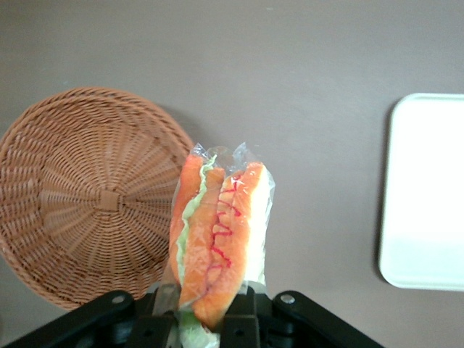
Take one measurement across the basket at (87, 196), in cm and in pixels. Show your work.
Actual size ≈ 28.8 cm
Edge pixels: (58, 306), (109, 89)
Size in pixels = √((109 − 58)² + (306 − 89)²) = 223 px
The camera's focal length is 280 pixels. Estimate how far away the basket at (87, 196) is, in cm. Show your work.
Distance = focal length × actual size / size in pixels = 280 × 28.8 / 223 = 36.2 cm
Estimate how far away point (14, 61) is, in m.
0.394
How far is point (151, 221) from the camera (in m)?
0.391
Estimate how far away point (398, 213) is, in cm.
38.8
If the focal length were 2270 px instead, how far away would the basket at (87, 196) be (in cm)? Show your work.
Distance = focal length × actual size / size in pixels = 2270 × 28.8 / 223 = 293.2 cm
